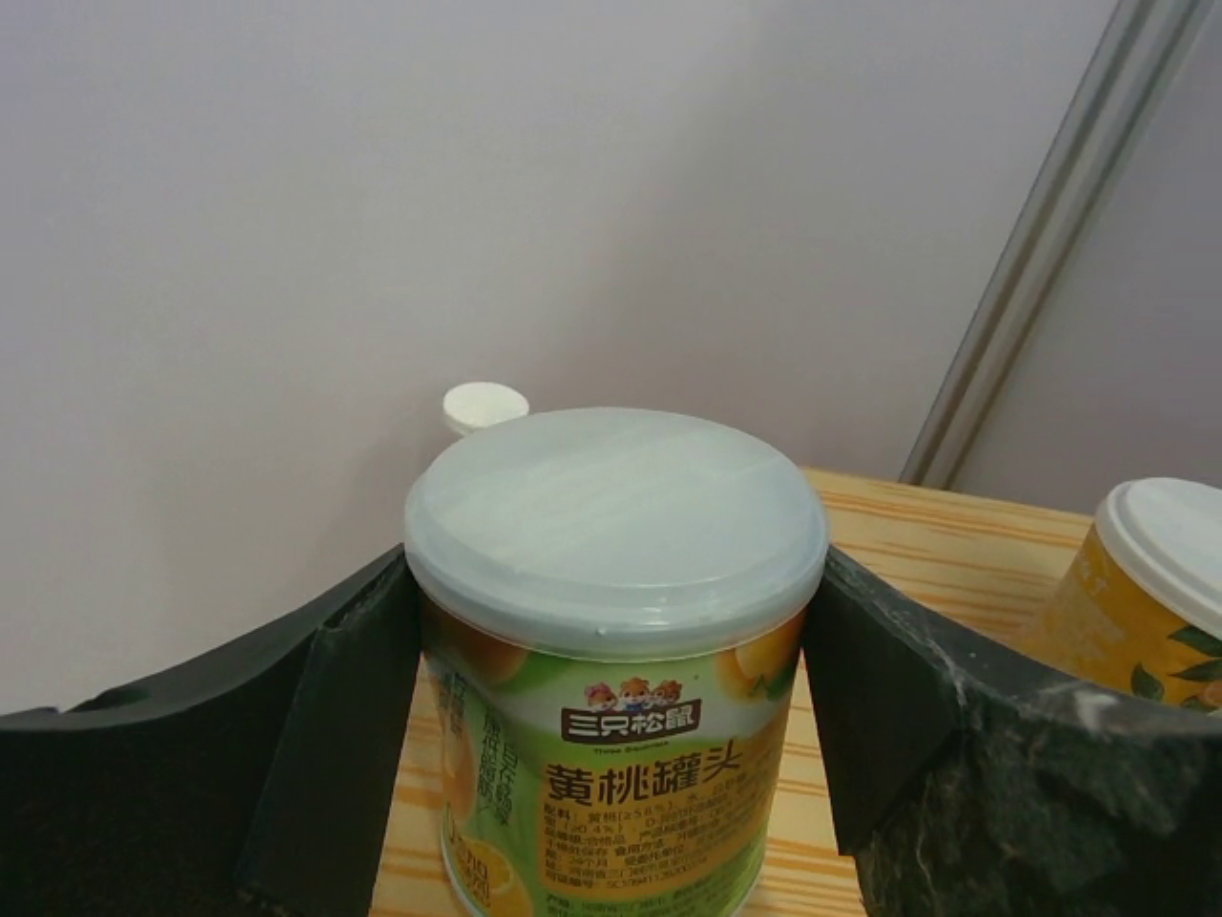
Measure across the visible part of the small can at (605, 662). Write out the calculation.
Real size ≈ 6.1 cm
Endpoints: (428, 662), (797, 662)
Size in the image = 797 − 428 = 369 px
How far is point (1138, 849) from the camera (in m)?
0.055
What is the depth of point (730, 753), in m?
0.120
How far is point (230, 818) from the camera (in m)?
0.072
